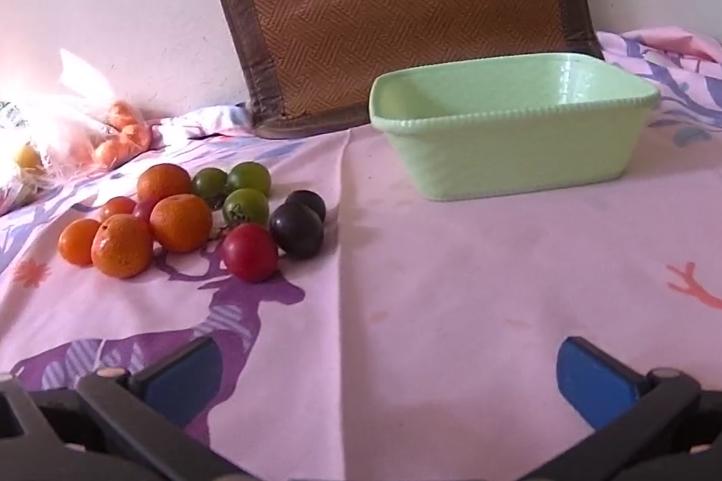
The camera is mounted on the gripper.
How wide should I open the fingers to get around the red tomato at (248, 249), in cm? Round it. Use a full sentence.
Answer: In reality, the red tomato at (248, 249) is 3 centimetres wide.
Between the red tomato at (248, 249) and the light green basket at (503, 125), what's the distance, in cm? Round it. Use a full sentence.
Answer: As the crow flies, the red tomato at (248, 249) to the light green basket at (503, 125) is 14 centimetres.
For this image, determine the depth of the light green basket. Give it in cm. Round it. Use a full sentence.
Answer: The range from the camera to the light green basket is 25 centimetres.
